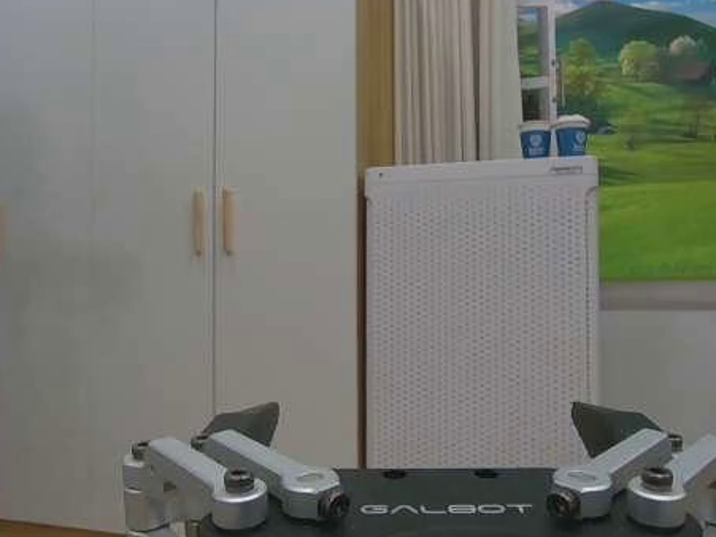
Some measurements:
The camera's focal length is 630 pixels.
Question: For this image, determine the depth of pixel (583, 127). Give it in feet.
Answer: 4.8 feet

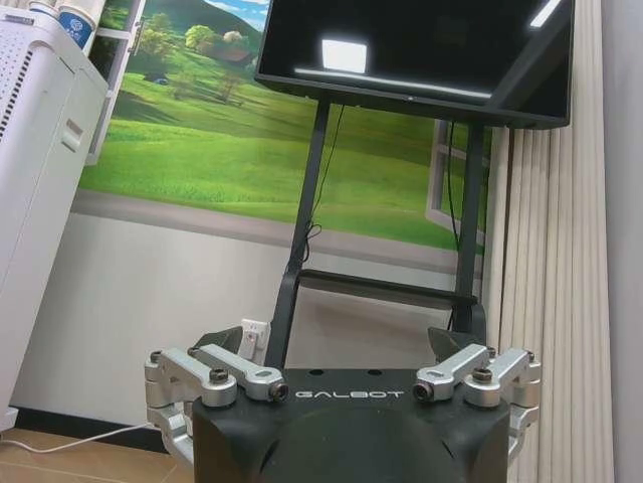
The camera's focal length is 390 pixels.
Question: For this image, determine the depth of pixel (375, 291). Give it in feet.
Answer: 3.4 feet

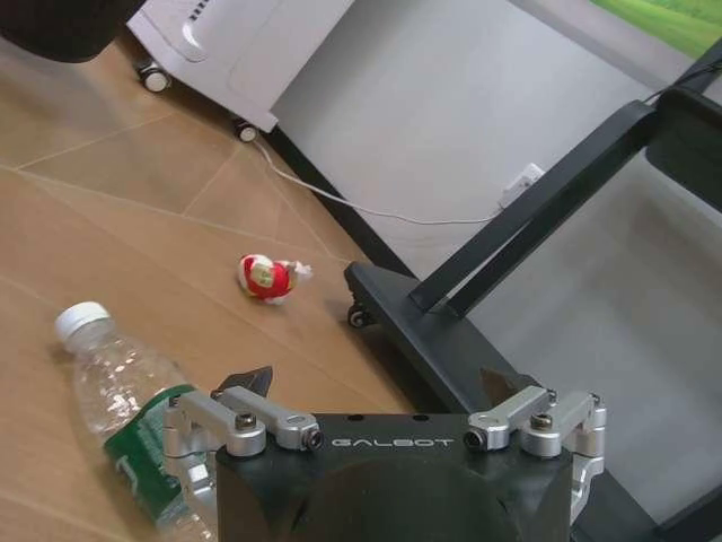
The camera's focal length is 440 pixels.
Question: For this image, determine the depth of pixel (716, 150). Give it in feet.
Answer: 2.1 feet

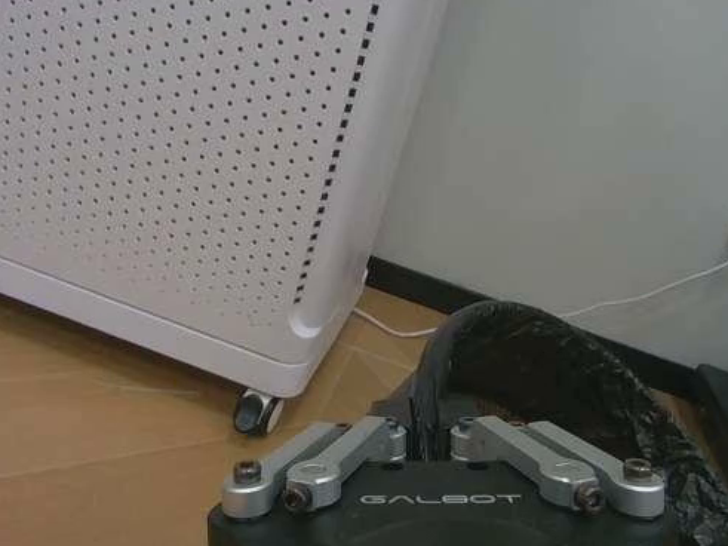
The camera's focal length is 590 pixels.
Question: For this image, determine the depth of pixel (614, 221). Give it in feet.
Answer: 3.1 feet

